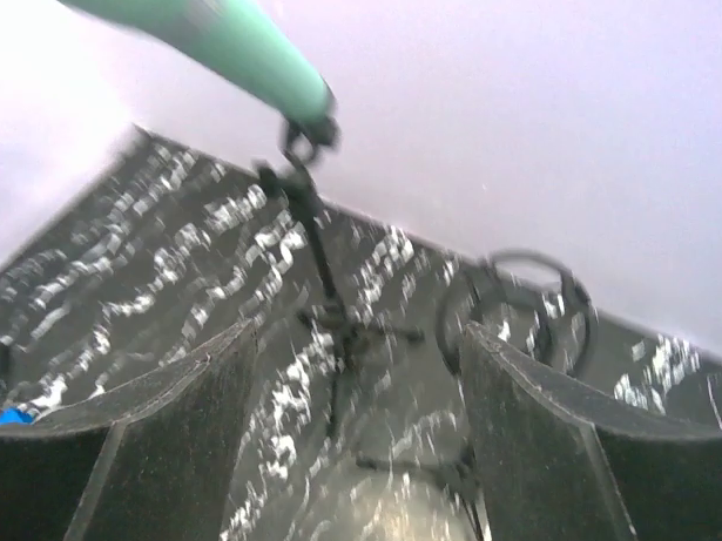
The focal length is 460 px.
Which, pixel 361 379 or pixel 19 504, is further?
pixel 361 379

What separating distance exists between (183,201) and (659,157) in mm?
628

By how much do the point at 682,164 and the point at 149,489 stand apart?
452mm

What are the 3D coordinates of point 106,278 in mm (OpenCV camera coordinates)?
(-363, 12, 652)

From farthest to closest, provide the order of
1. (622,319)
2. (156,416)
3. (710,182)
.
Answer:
(622,319)
(710,182)
(156,416)

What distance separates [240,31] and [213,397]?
141 millimetres

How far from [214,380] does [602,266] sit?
0.510 meters

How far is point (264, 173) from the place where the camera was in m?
0.296

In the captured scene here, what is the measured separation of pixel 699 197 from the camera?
397mm

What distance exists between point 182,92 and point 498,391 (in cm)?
70.9

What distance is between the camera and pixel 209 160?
767 millimetres

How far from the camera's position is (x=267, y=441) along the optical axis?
509 mm

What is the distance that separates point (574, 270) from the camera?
0.540m

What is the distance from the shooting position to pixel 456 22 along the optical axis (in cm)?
39.2

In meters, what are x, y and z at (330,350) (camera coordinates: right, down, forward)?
(-0.037, 0.097, 0.562)

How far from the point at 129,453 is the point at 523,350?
1.732ft

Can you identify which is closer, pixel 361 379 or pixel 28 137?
pixel 361 379

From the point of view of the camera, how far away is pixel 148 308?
24.37 inches

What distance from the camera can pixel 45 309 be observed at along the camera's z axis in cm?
63.3

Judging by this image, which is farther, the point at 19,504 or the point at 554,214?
the point at 554,214

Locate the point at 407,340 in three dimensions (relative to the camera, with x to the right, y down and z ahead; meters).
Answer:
(0.057, 0.086, 0.560)

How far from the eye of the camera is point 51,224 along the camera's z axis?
2.362 feet

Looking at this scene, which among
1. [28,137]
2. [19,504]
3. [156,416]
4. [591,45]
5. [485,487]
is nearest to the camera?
[19,504]
